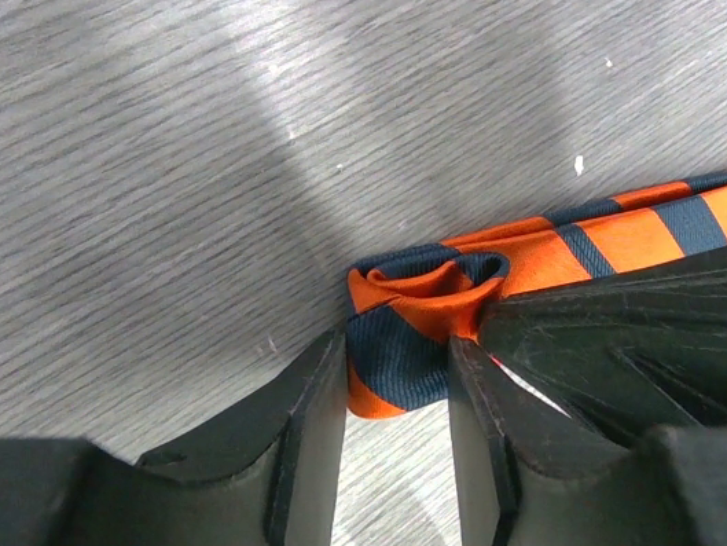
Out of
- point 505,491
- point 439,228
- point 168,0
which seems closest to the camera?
point 505,491

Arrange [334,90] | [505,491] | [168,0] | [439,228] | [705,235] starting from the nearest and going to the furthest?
[505,491] → [168,0] → [334,90] → [439,228] → [705,235]

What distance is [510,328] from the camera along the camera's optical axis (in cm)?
13.9

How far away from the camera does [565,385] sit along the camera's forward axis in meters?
0.137

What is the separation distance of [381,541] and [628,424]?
94mm

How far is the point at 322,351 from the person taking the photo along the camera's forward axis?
0.128 meters

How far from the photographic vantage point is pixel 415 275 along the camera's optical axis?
148 mm

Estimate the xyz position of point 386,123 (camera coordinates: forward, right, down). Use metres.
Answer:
(0.139, 0.006, -0.035)

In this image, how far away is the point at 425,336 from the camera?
0.142 metres

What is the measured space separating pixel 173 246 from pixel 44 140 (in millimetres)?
30

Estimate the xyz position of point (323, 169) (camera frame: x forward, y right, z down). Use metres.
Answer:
(0.136, -0.009, -0.023)

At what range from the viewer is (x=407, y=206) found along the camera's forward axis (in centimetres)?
14.9

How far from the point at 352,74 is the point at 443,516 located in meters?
0.144

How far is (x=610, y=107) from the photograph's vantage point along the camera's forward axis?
0.559ft

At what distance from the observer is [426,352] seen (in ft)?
0.472

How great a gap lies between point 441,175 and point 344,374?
56 mm

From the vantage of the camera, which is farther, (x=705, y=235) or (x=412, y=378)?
(x=705, y=235)

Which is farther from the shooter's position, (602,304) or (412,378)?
(412,378)

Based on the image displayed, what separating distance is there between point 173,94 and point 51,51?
21mm

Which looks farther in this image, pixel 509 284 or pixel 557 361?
pixel 509 284

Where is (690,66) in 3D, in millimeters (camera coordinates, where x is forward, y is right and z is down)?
(181, 104, -66)

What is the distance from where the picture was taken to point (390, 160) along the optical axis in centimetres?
14.3
